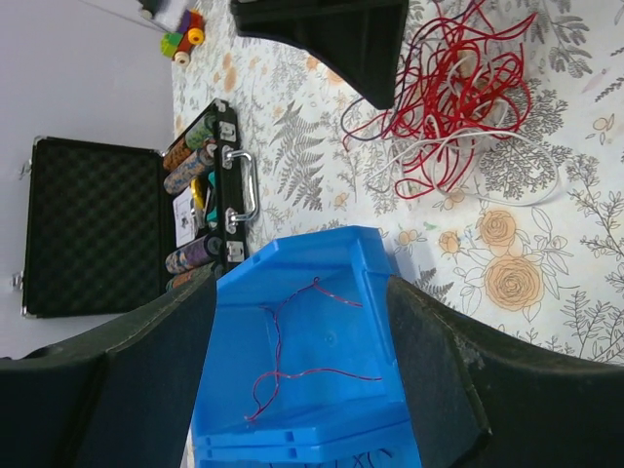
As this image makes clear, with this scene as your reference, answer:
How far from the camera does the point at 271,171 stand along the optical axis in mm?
513

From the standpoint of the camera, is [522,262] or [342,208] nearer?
[522,262]

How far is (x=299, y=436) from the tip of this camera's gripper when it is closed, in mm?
169

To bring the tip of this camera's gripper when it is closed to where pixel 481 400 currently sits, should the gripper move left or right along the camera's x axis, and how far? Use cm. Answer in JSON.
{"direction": "right", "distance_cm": 3.4}

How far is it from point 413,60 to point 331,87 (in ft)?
0.355

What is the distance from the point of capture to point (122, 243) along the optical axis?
66.1 centimetres

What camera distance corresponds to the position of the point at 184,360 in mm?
111

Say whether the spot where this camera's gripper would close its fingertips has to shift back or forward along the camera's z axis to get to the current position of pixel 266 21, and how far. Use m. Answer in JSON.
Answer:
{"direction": "forward", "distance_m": 0.067}

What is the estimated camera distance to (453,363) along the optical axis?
83 mm

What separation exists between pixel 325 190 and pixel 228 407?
0.262 meters

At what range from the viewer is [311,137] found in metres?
0.454

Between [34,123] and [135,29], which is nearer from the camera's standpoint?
[34,123]

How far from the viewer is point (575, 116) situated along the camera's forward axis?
249 mm

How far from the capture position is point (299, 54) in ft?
1.581

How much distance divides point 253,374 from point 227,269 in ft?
0.464

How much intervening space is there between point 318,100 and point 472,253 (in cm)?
25.7

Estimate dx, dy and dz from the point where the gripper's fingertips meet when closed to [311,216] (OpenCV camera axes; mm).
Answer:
(10, -42, 295)

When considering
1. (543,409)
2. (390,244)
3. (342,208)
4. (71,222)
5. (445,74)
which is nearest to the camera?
(543,409)

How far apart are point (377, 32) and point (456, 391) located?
22.1cm

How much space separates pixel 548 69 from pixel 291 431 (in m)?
0.314

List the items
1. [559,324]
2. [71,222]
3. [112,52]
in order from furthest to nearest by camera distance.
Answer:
[112,52]
[71,222]
[559,324]

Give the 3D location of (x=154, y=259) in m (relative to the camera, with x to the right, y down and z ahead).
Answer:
(-0.267, 0.040, 0.680)

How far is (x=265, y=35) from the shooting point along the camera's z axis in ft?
0.731

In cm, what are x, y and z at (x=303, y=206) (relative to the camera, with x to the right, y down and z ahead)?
(-0.1, -3.7, 45.7)

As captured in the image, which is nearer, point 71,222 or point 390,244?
point 390,244

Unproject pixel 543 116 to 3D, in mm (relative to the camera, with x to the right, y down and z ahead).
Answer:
(167, -85, 264)

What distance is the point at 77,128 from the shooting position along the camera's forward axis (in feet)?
2.309
